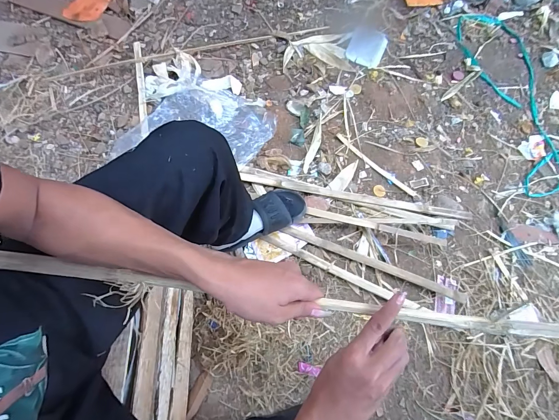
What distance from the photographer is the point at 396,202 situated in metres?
0.871

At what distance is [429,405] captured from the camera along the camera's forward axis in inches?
28.25

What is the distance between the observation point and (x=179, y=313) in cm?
66.3

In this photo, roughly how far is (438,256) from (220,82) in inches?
34.35

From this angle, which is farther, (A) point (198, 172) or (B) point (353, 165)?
(B) point (353, 165)

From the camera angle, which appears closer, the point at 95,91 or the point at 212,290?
the point at 212,290

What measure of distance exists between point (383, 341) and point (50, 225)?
1.234ft

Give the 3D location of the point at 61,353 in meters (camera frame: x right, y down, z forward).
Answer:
(-0.261, 0.172, 0.359)

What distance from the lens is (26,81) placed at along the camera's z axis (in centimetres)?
101.5

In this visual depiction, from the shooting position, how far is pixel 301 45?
3.522ft

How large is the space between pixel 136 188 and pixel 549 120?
48.75 inches

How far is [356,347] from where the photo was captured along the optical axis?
1.073ft

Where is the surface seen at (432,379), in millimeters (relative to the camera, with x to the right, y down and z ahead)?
(375, 417, 735)

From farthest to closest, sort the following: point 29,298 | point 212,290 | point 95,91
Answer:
1. point 95,91
2. point 29,298
3. point 212,290

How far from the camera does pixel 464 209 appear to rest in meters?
0.877

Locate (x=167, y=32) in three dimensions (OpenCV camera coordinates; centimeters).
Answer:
(-41.1, -65.1, 109.6)

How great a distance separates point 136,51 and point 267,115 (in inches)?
20.71

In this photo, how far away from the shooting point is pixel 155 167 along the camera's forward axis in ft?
1.185

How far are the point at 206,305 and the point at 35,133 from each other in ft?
2.531

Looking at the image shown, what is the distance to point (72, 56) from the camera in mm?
1041

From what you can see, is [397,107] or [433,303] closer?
[433,303]

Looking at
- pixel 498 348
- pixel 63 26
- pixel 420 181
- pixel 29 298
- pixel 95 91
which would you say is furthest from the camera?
pixel 63 26

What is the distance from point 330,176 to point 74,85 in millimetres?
916
